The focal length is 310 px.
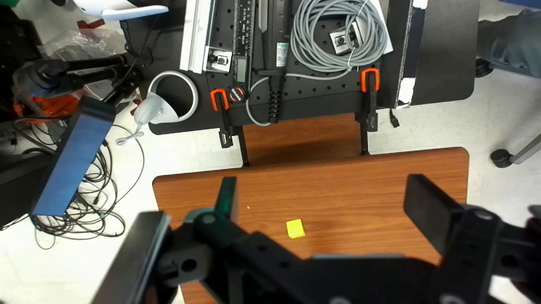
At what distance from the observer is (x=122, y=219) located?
168.9cm

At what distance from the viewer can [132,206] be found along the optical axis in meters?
1.654

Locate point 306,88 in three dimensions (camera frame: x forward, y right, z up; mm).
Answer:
(565, 65, 118)

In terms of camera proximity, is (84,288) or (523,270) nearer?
(523,270)

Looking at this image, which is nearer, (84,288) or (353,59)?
(353,59)

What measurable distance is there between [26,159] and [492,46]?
1.923 m

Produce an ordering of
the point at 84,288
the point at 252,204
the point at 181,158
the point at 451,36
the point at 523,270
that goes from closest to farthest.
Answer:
1. the point at 523,270
2. the point at 451,36
3. the point at 252,204
4. the point at 181,158
5. the point at 84,288

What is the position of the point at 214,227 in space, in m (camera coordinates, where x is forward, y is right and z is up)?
(0.108, -0.020, -0.026)

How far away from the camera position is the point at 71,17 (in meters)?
1.315

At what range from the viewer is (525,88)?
1.154 metres

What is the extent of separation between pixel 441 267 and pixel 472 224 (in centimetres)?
4.0

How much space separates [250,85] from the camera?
0.579 metres

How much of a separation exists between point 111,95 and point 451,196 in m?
0.626

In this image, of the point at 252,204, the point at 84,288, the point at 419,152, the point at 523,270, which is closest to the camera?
the point at 523,270

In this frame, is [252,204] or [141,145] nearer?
[252,204]

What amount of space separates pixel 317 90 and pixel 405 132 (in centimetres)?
83.9

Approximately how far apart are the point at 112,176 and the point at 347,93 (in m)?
1.446

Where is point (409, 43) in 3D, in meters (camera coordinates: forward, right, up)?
(0.489, 0.218, 0.174)

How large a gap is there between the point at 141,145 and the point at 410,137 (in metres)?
1.239

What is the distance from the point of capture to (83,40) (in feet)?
3.592

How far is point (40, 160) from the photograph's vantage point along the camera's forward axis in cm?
150.6

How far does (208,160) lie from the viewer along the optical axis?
4.938 feet

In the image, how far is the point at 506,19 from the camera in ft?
2.888
